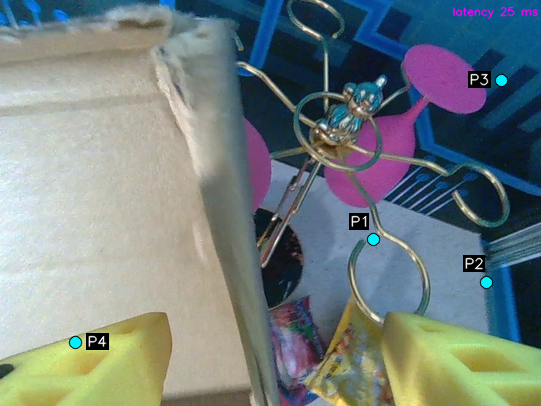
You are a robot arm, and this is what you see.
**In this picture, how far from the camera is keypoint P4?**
0.073 m.

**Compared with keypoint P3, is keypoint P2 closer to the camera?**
No.

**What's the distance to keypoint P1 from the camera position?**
0.550 m.

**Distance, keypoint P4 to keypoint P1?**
0.523 m.

